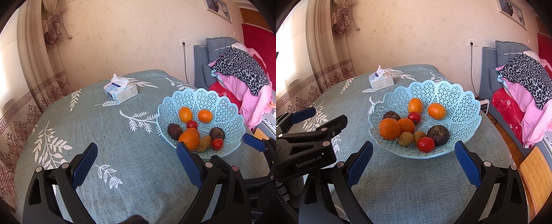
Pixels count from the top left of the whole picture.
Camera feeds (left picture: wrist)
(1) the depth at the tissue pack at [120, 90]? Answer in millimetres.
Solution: 369
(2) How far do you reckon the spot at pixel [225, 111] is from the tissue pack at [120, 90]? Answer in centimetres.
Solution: 34.3
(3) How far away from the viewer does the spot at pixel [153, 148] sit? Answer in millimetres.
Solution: 222
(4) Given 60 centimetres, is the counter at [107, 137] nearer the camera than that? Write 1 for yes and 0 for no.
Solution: 1
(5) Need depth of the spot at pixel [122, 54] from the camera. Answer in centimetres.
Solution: 102.3
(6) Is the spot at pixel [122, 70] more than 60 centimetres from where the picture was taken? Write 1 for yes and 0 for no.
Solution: 1
